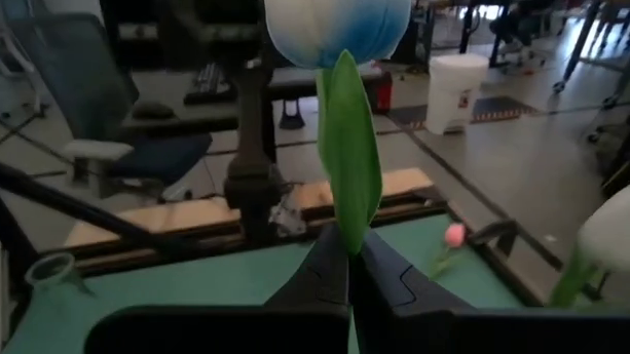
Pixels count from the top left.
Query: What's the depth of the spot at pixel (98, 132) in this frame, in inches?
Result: Maybe 54 in.
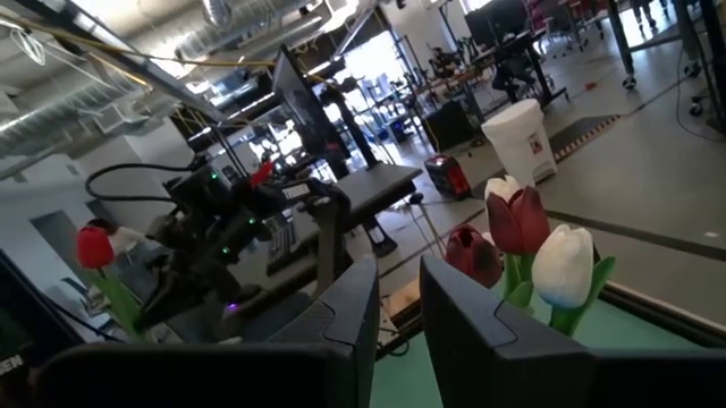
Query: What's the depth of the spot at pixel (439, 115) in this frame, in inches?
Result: Maybe 188 in.
